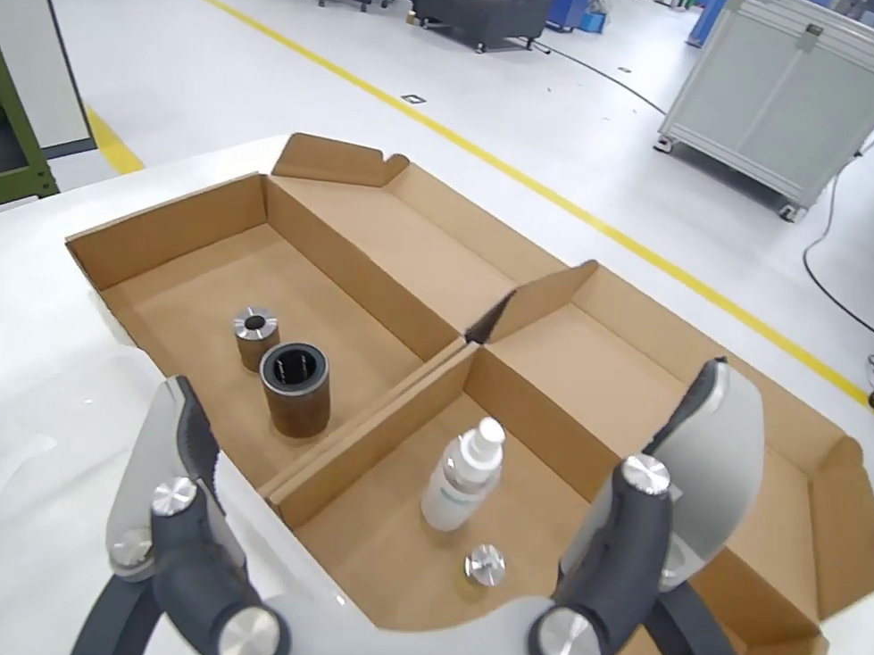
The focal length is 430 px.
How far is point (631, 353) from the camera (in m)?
0.469
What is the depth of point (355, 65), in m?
2.461
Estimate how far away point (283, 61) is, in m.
2.343
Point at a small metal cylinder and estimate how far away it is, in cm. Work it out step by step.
Position in the image: (294, 370)
Endpoints: (292, 342), (297, 438)
Apparent size = sqrt((297 - 292)**2 + (438 - 342)**2) = 96 px
Physical size ~ 8.1 cm
Distance = focal length * physical size / apparent size = 430 * 8.1 / 96 = 36.3 cm
